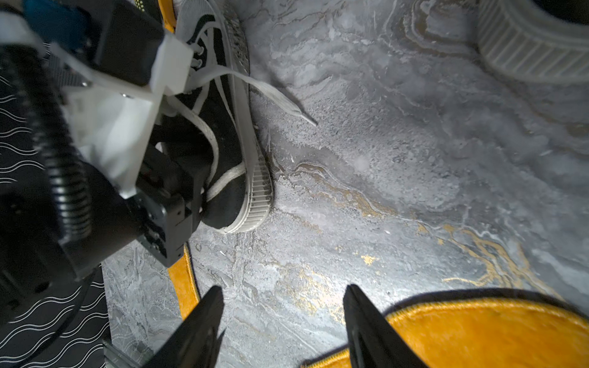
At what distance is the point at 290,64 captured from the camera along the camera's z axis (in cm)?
20.1

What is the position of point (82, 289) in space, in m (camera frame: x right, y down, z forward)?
(-0.597, 0.278, 0.561)

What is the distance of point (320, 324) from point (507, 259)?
15.2 cm

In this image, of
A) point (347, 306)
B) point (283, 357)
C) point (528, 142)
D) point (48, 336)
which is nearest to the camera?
point (347, 306)

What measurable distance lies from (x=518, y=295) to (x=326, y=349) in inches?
5.93

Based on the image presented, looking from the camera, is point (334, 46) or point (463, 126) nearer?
point (463, 126)

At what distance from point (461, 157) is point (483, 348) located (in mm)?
113

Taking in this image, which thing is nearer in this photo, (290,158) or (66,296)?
(290,158)

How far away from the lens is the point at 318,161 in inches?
7.58

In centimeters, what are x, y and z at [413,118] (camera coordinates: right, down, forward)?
(8.5, -4.4, 15.2)

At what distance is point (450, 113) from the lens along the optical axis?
0.14 meters

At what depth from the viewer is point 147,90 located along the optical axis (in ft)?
0.35

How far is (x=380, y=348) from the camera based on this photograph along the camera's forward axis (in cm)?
6.5

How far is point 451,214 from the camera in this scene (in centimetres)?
14.5

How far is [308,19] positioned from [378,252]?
0.20 metres

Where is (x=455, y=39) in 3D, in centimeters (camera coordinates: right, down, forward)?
(10.4, -8.7, 13.8)

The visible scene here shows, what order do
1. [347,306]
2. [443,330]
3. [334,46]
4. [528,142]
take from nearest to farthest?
[347,306] → [528,142] → [443,330] → [334,46]

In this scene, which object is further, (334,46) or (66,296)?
(66,296)

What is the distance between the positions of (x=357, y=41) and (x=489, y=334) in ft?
0.69

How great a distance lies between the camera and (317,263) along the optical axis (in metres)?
0.20

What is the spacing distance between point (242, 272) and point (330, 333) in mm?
117

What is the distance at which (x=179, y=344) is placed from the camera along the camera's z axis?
62 millimetres

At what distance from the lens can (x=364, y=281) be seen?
179 mm
